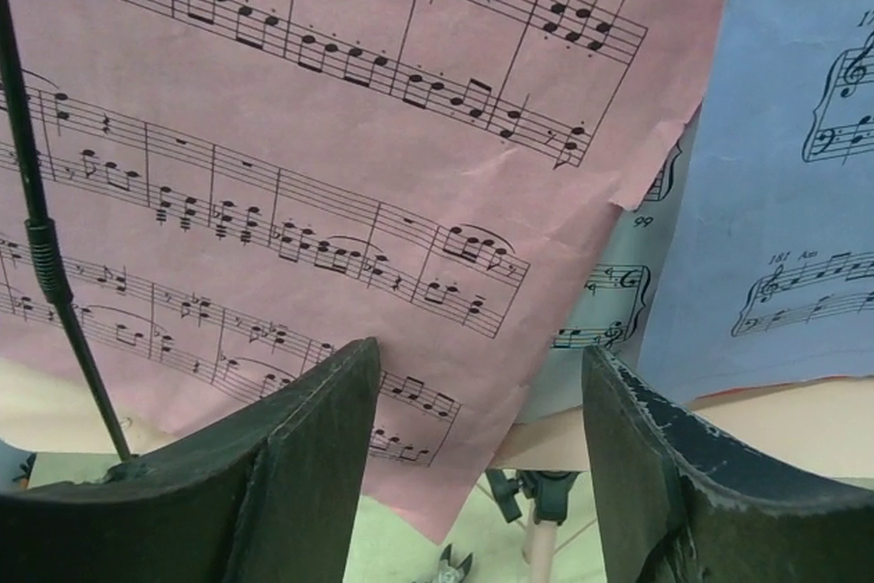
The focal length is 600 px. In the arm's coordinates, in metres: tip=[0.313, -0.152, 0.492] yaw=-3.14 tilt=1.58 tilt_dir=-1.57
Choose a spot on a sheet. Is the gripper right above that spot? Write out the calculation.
Sheet: at (365, 107)
Where the gripper would land: (480, 351)
Gap right in the image ~ -0.022 m
Gap up in the image ~ 0.017 m
Image right, in the arm's axes = (cos(yaw), sin(yaw)) = (cos(-3.14), sin(-3.14)) = (-1.000, -0.002)
Image up, in the arm's axes = (-sin(yaw), cos(yaw)) = (0.002, -1.000)
Move = gap right * image right + gap up * image up = -0.022 * (-1.000, -0.002) + 0.017 * (0.002, -1.000) = (0.022, -0.017) m
Goal = tip + move = (0.313, -0.152) + (0.022, -0.017) = (0.335, -0.169) m
Length of the move = sqrt(0.022**2 + (-0.017)**2) = 0.028 m
Lined up (within 0.02 m)? 0.028 >= 0.02, so no
